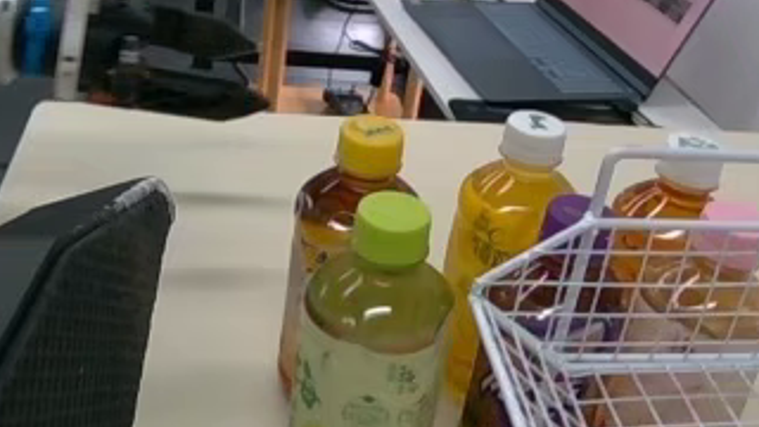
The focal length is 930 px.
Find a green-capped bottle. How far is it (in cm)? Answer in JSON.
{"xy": [361, 364], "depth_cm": 37.0}
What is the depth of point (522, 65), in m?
1.222
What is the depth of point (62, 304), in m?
0.072
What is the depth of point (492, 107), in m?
1.114
